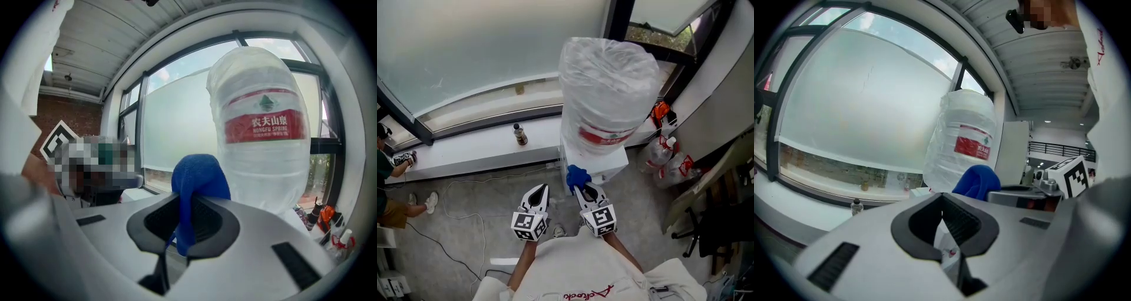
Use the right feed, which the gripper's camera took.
### If I drew a straight line from the cloth seen at column 977, row 179 to the surface at column 878, row 134, how long would it be? (Unit: cm) Tell me briefly.
About 78.1cm, straight-line.

### How far does the surface at column 982, row 109 sit from the surface at column 992, row 180? (Unit: cm) Answer in a sentence.
My estimate is 25.4cm.

### Tell me how far it is between the surface at column 871, row 114 and the surface at column 901, row 89. (Unit: cm) Tell me briefly.
Roughly 35.6cm.

